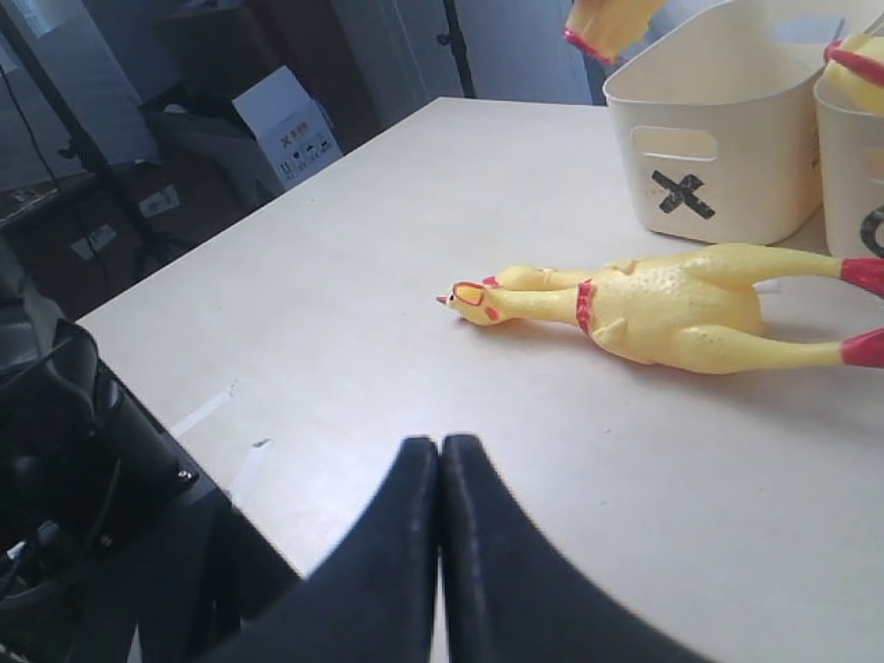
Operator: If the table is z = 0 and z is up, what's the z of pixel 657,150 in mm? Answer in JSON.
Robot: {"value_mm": 98}
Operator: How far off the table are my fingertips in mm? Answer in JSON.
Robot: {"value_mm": 285}
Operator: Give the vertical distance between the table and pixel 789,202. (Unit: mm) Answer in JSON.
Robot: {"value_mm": 41}
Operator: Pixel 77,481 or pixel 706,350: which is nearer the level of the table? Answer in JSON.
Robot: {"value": "pixel 706,350"}
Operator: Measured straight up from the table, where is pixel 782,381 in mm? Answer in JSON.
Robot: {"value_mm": 0}
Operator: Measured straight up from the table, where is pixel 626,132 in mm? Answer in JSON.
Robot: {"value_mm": 115}
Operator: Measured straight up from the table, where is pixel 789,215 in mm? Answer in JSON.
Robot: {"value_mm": 26}
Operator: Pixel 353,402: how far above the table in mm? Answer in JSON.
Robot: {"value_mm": 0}
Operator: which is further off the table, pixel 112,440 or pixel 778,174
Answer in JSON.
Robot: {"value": "pixel 112,440"}
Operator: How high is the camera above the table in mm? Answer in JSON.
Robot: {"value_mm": 375}
